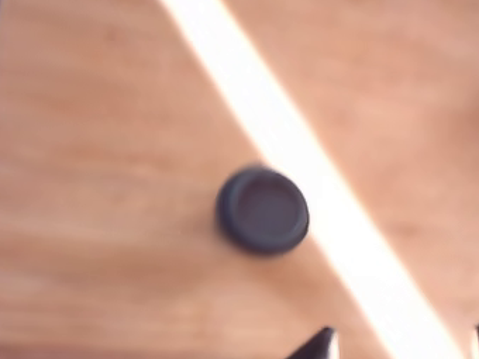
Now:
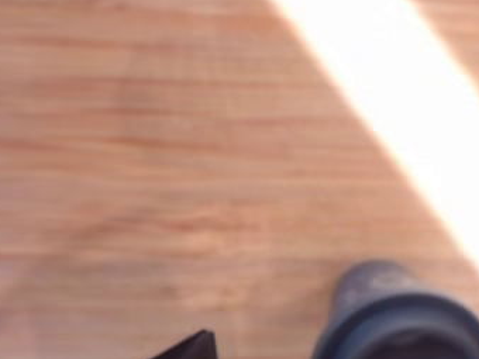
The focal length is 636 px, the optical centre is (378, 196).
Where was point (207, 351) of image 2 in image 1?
on the gripper
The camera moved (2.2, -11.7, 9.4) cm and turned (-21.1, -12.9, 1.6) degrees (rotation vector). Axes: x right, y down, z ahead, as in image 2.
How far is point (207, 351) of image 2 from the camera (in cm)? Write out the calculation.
In image 1: it moves with the camera, so can't triangulate
Estimated depth: about 12.8 cm
